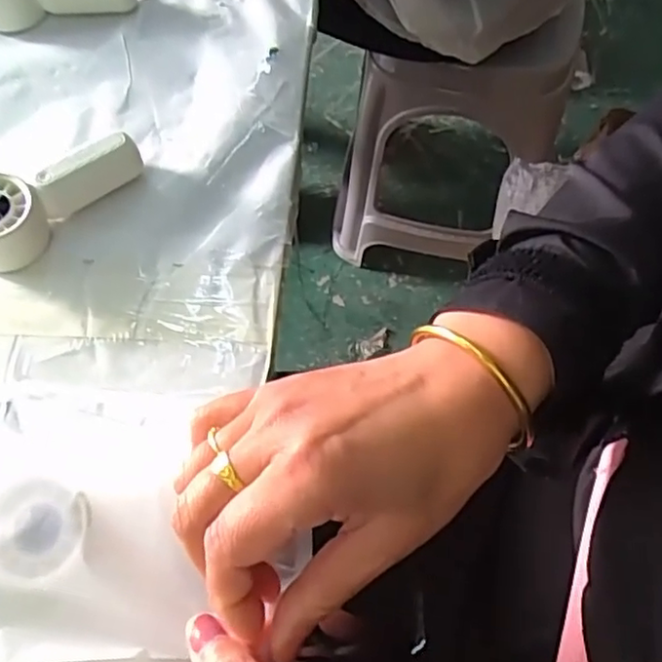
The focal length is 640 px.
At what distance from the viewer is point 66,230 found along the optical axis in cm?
37.2

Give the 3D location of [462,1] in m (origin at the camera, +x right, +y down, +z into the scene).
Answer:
(0.141, -0.354, 0.682)

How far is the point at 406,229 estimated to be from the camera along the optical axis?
3.538ft

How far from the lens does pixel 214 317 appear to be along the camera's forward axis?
349 millimetres

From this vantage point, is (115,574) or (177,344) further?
(177,344)

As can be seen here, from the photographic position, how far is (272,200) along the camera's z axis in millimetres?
384

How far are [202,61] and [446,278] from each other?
81.9cm

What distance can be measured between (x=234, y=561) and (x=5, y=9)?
0.416 meters

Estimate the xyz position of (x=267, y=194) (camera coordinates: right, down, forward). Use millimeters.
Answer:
(-39, -83, 386)

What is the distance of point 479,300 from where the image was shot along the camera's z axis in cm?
26.7

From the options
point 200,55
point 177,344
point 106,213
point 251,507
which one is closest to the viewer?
point 251,507

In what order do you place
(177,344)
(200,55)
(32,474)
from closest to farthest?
(32,474) < (177,344) < (200,55)

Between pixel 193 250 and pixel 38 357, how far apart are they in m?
0.102

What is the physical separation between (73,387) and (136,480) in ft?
0.214

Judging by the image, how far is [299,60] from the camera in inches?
17.05

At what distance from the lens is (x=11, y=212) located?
34.0 cm

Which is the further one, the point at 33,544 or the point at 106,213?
the point at 106,213

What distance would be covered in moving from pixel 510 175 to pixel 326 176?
51.0 cm

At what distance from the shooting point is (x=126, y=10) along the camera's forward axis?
45.2cm

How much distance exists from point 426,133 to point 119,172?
3.591 feet

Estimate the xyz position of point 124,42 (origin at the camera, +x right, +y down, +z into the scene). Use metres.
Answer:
(-0.146, -0.203, 0.439)

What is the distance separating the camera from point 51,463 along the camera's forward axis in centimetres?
29.9

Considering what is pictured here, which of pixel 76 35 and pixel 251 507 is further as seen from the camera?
pixel 76 35
